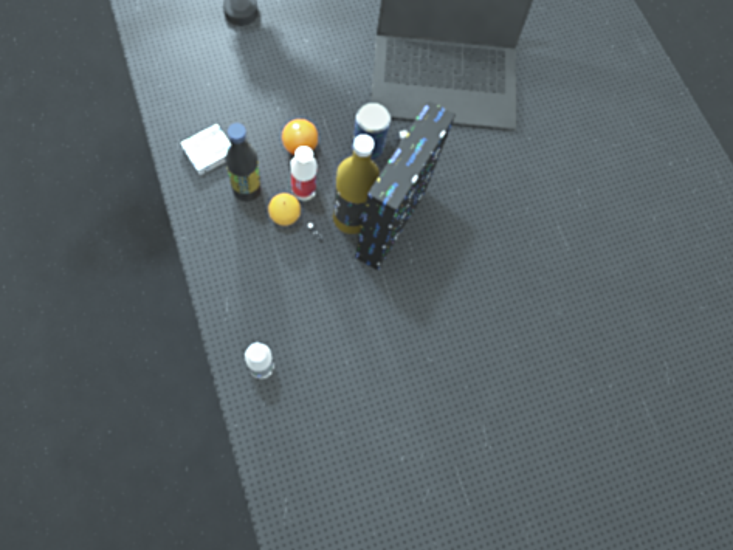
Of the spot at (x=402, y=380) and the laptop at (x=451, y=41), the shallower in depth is the spot at (x=402, y=380).
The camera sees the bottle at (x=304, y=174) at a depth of 1.27m.
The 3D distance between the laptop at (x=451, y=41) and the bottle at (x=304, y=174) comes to 0.51m.
